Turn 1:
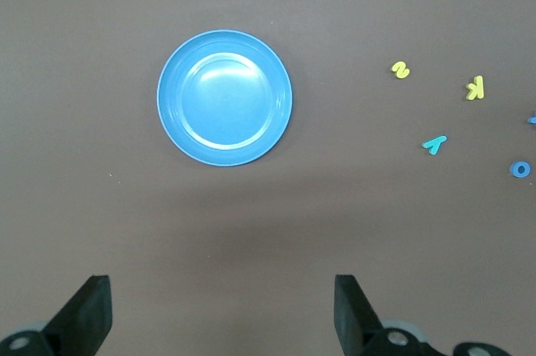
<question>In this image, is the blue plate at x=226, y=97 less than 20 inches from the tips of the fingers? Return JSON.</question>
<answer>{"answer": true}</answer>
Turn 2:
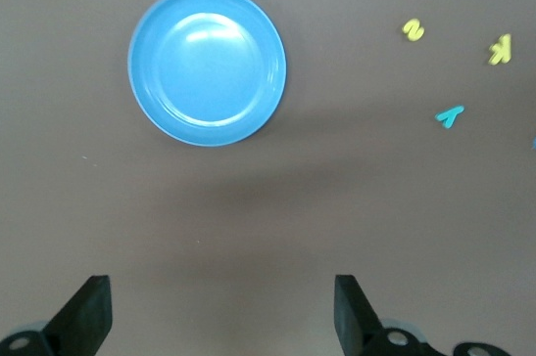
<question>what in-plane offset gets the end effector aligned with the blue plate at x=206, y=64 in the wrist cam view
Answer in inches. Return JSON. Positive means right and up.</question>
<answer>{"right_in": -1.7, "up_in": 5.1}</answer>
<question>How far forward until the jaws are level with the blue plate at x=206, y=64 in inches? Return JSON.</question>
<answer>{"answer_in": 13.3}</answer>
